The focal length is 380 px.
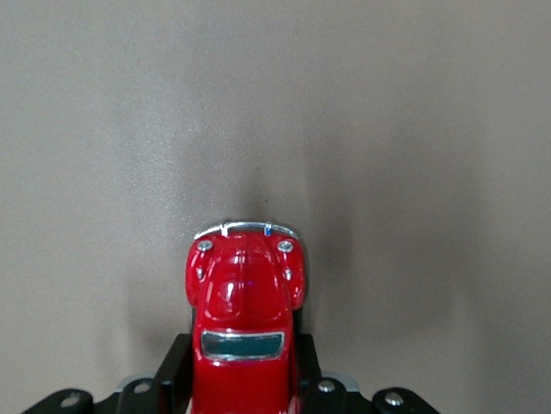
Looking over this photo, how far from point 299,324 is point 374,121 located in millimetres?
90

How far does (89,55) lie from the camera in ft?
0.49

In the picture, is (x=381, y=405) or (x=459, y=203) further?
(x=459, y=203)

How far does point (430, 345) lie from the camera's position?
6.45 inches

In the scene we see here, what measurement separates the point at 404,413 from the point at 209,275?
7.5cm

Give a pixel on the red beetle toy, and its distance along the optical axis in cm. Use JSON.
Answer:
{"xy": [242, 348], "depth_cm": 13.4}

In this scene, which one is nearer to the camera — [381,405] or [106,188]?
[381,405]

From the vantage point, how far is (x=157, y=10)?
148mm

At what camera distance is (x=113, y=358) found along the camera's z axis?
0.521 ft

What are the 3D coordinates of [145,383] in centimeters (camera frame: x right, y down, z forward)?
(-4.1, 5.5, 11.7)

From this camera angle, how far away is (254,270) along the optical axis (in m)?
0.14

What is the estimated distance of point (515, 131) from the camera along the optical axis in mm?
158

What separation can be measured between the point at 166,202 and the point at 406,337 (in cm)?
11.7

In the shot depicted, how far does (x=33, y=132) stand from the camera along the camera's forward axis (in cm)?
15.0

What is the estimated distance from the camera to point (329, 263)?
159 millimetres

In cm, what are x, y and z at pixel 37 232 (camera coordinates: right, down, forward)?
(-9.8, 1.1, 15.3)
